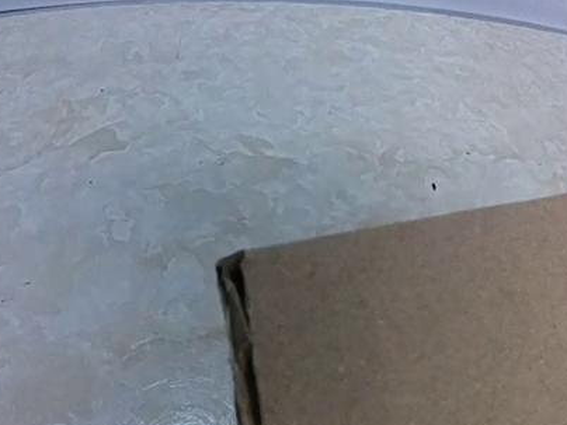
[request] Pixel x=129, y=369 or pixel x=180, y=14, farther from camera?
[reply] Pixel x=180, y=14, it's more distant.
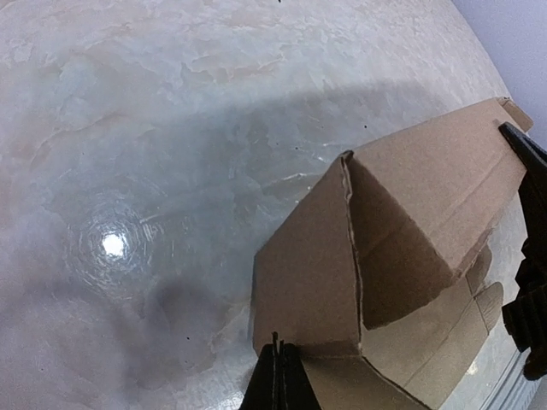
[request] Pixel x=268, y=26 or pixel x=340, y=282, farther from camera?
[reply] Pixel x=268, y=26, it's more distant.
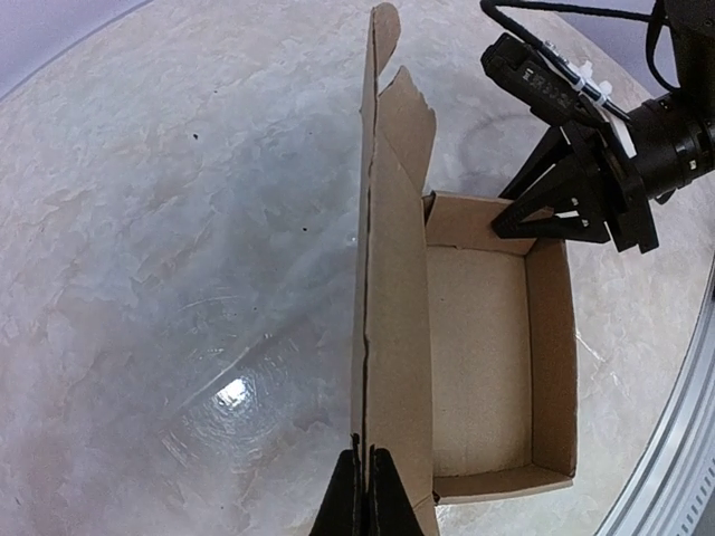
[request] Pixel x=498, y=101 or pixel x=638, y=213, farther from camera?
[reply] Pixel x=498, y=101, it's more distant.
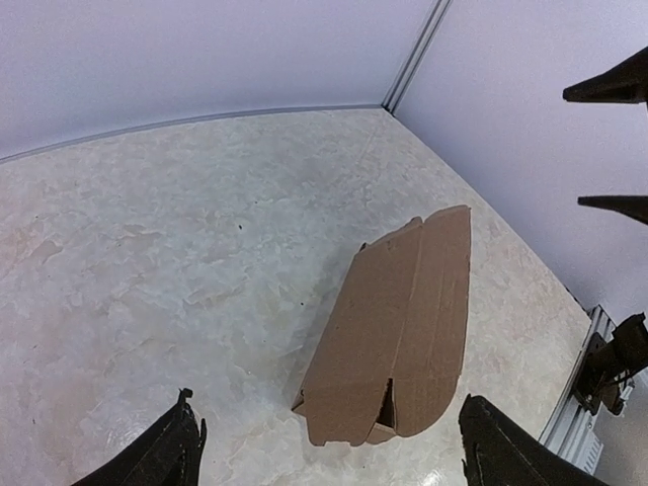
[request] Pixel x=430, y=334 or pixel x=299, y=122, farther from camera?
[reply] Pixel x=299, y=122, it's more distant.
